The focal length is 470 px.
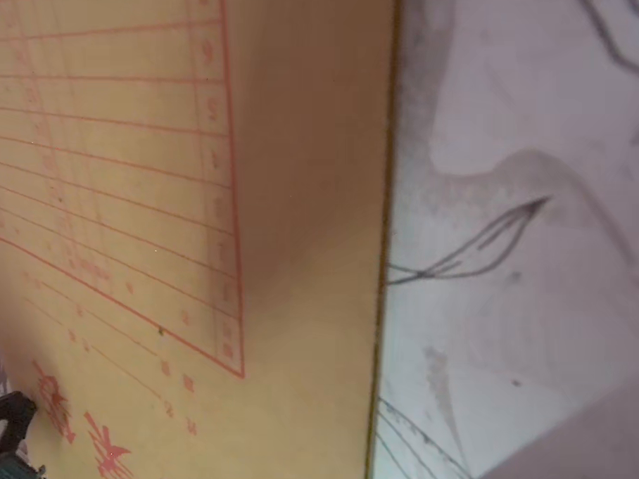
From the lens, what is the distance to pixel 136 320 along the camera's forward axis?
5.93 inches

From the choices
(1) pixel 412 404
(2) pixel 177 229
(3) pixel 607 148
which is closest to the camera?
(3) pixel 607 148

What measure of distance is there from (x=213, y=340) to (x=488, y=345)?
2.91 inches

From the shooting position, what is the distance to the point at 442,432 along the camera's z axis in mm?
90

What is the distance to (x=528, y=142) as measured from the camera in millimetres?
70

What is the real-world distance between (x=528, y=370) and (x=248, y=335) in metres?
0.065

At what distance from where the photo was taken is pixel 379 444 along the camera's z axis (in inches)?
3.95

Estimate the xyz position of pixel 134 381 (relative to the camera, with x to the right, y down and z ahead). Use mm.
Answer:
(-68, 48, 164)

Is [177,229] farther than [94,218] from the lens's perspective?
No

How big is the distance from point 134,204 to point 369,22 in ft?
0.272

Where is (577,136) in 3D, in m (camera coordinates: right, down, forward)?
(0.033, -0.012, 0.066)

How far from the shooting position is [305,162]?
0.305ft

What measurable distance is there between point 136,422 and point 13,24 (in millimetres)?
133

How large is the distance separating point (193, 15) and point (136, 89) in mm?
27

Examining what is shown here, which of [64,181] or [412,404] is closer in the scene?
[412,404]

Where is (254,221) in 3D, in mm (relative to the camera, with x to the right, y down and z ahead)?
(-15, -3, 105)

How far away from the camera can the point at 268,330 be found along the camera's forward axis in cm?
11.2

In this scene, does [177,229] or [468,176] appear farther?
[177,229]

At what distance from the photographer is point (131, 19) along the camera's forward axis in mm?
111

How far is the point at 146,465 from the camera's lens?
177mm

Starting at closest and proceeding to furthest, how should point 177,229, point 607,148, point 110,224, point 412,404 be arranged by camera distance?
point 607,148
point 412,404
point 177,229
point 110,224

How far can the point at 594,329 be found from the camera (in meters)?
0.070

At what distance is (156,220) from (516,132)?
9.3cm
